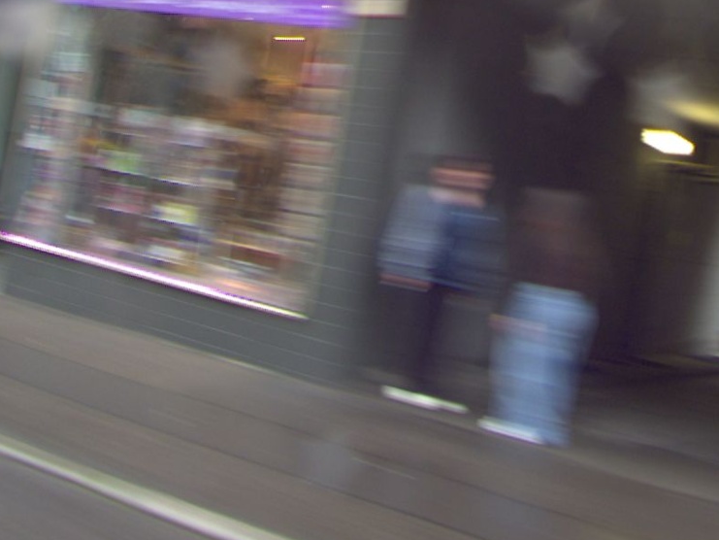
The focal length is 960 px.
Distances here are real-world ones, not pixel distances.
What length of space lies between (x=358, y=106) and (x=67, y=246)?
11.9 ft

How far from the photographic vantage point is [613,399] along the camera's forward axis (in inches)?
363

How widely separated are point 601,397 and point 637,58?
324 centimetres

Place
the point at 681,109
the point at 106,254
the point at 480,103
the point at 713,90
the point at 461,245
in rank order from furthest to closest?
the point at 681,109, the point at 713,90, the point at 106,254, the point at 480,103, the point at 461,245

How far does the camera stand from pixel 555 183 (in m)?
9.63

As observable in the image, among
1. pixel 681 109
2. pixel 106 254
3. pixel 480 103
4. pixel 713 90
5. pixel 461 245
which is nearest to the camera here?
pixel 461 245

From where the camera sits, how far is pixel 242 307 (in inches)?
307

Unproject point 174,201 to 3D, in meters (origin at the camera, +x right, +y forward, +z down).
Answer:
(-1.76, 9.58, -0.65)

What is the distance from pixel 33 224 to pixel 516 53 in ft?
14.7

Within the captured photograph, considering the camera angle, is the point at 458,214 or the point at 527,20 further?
the point at 527,20

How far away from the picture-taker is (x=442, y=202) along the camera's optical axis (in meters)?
6.82

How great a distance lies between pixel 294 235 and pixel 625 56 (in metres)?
4.16

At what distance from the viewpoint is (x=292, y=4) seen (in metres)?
7.71

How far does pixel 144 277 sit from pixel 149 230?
0.75 metres

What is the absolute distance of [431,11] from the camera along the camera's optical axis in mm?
7052

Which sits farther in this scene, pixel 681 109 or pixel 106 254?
pixel 681 109

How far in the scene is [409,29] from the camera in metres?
6.94

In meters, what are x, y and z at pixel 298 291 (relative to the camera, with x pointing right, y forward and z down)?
(-0.42, 7.10, 0.15)

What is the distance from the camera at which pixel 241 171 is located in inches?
321

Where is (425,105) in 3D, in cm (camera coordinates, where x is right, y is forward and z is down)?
(52, 733, -122)

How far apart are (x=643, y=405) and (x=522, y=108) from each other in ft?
10.1

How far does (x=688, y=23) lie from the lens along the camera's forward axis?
7379mm

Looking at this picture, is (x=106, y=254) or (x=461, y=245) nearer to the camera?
(x=461, y=245)
